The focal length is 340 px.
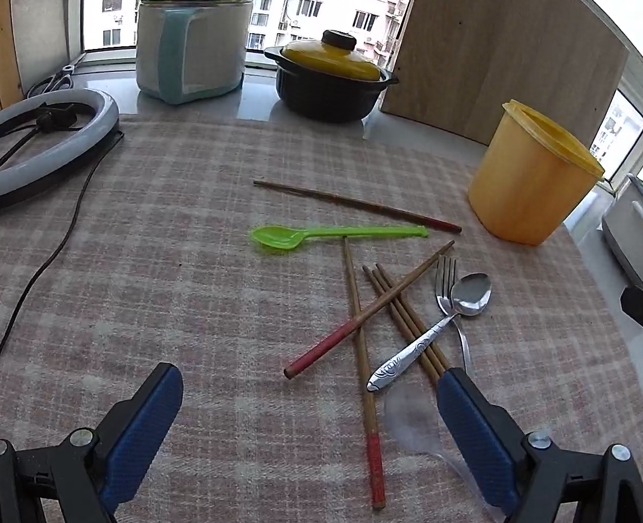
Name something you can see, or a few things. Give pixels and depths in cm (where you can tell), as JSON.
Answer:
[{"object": "yellow lid", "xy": [330, 58], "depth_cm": 38.5}, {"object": "checked cloth", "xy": [207, 314], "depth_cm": 21.3}, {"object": "pale kettle-like pot", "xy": [191, 50], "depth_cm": 33.2}, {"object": "green plastic spoon", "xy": [337, 234], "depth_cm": 28.6}, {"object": "ring light", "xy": [27, 148]}, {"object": "metal fork", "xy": [445, 285], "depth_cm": 28.8}]

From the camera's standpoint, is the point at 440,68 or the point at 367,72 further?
the point at 440,68

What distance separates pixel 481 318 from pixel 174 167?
12.81 inches

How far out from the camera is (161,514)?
0.12 m

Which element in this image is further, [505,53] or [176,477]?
[505,53]

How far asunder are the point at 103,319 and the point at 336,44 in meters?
0.43

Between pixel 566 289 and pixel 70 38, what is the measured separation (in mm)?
925

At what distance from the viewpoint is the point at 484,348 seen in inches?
9.95

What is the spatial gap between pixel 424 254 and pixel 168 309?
0.749 feet

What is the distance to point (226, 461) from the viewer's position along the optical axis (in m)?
0.15

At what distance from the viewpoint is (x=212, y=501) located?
0.453 feet

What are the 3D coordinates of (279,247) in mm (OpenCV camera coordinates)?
(-33, -11, 258)

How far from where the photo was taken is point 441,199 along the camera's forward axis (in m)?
0.38

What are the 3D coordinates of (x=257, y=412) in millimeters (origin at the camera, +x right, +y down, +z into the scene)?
(-37, 88, 179)

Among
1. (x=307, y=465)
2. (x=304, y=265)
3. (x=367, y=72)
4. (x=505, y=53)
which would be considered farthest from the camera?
(x=505, y=53)

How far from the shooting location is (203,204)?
0.915ft

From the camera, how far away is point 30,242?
203 millimetres

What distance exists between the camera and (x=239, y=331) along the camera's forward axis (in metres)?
0.21
